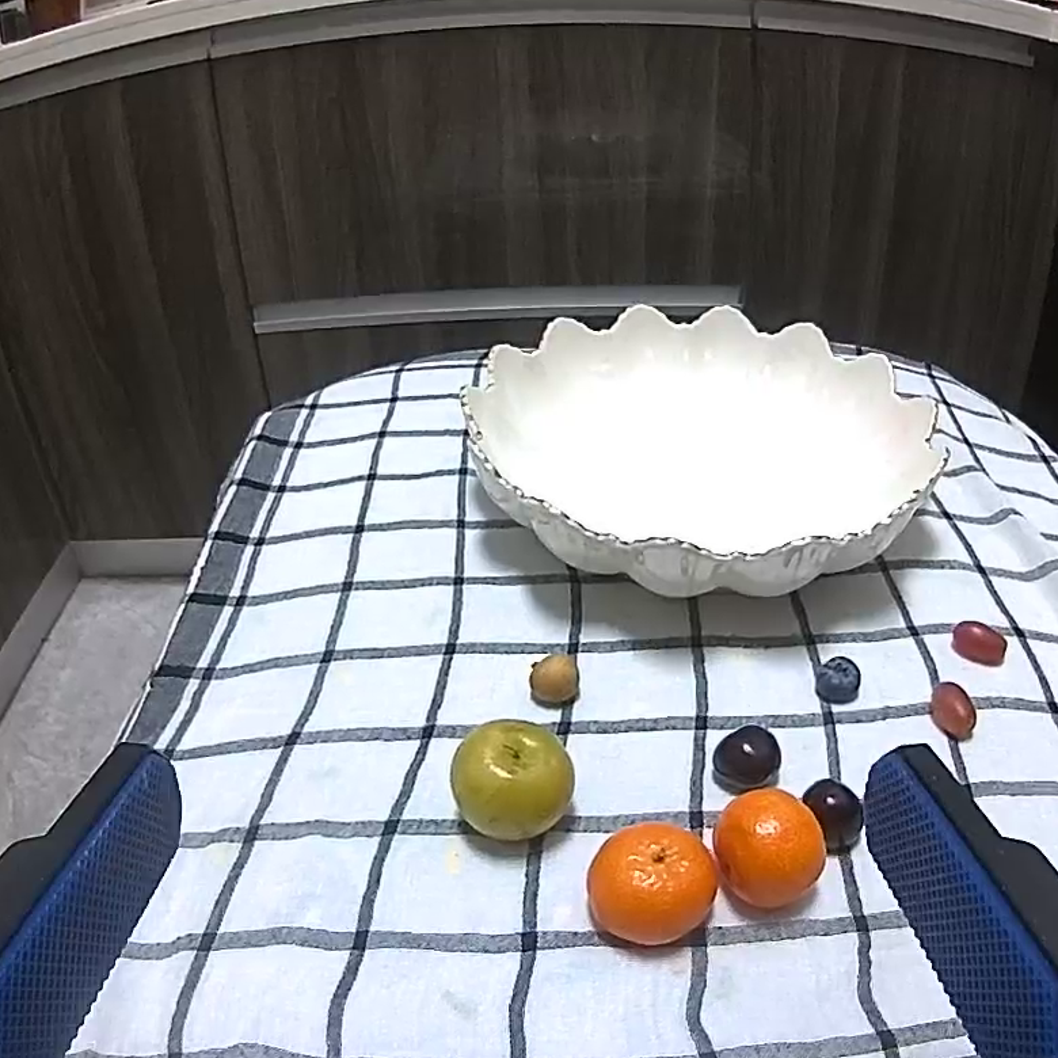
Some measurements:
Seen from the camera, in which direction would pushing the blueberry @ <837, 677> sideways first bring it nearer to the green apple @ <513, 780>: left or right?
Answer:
left
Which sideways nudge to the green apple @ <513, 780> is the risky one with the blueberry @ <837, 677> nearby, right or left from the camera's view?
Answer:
right
